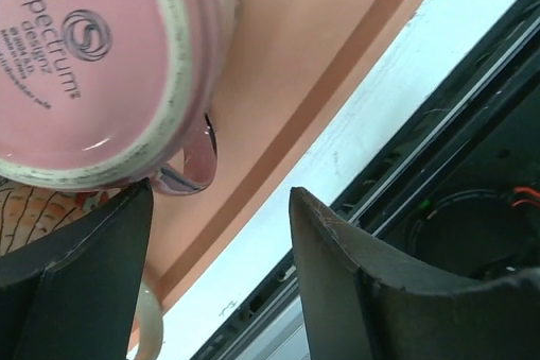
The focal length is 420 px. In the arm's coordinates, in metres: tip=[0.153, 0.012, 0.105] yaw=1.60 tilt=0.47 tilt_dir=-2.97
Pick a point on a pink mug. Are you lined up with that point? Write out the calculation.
Pink mug: at (55, 36)
Going straight down, the gripper lands at: (237, 114)
Gap right in the picture ≈ -0.036 m
Gap up in the picture ≈ 0.059 m
Picture right, in the arm's axes = (cos(yaw), sin(yaw)) = (cos(1.60), sin(1.60)) = (-0.029, 1.000)
Picture up, in the arm's axes = (-sin(yaw), cos(yaw)) = (-1.000, -0.029)
Move = gap right · picture right + gap up · picture up = -0.036 · (-0.029, 1.000) + 0.059 · (-1.000, -0.029) = (-0.058, -0.038) m
New position = tip + move = (0.153, 0.012) + (-0.058, -0.038) = (0.095, -0.026) m
Distance to move = √((-0.058)² + (-0.038)²) = 0.069 m
Lined up (within 0.02 m)? 0.069 ≥ 0.02, so no
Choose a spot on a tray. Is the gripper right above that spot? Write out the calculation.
Tray: at (341, 15)
Going straight down, the gripper lands at: (237, 114)
Gap right in the picture ≈ 0.051 m
Gap up in the picture ≈ 0.053 m
Picture right, in the arm's axes = (cos(yaw), sin(yaw)) = (cos(1.60), sin(1.60)) = (-0.029, 1.000)
Picture up, in the arm's axes = (-sin(yaw), cos(yaw)) = (-1.000, -0.029)
Move = gap right · picture right + gap up · picture up = 0.051 · (-0.029, 1.000) + 0.053 · (-1.000, -0.029) = (-0.054, 0.049) m
New position = tip + move = (0.153, 0.012) + (-0.054, 0.049) = (0.099, 0.061) m
Distance to move = √((-0.054)² + 0.049²) = 0.073 m
Lined up (within 0.02 m)? 0.073 ≥ 0.02, so no
